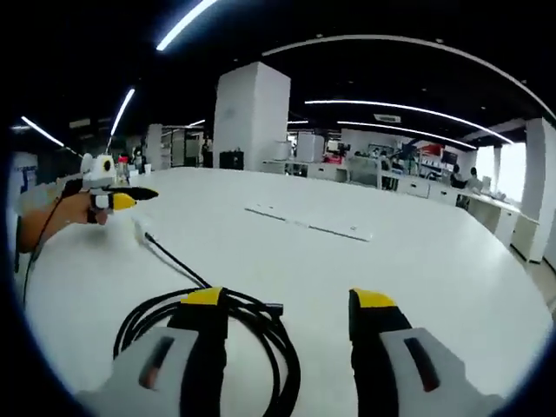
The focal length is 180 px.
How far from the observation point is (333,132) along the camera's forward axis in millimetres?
5216

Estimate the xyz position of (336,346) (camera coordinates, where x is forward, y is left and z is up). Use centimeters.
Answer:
(11.7, -4.0, -11.0)

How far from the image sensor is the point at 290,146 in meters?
2.77

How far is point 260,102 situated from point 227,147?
1.02 metres

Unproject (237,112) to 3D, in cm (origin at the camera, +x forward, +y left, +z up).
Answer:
(284.1, 90.1, 177.1)

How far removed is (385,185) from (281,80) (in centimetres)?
281.1

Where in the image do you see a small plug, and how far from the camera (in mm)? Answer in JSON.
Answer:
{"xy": [273, 307], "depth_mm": 140}

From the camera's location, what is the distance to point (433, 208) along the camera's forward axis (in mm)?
538

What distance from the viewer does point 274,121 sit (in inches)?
123.14

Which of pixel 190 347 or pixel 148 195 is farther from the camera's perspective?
pixel 148 195

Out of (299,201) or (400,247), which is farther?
(299,201)

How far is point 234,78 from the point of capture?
8.872 ft

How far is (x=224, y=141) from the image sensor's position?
3.13 metres

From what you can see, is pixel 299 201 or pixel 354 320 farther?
pixel 299 201

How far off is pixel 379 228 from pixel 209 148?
4.19 meters

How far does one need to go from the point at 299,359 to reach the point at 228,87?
12.769 ft

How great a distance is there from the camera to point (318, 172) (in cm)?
237.9

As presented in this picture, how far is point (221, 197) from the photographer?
0.55 metres
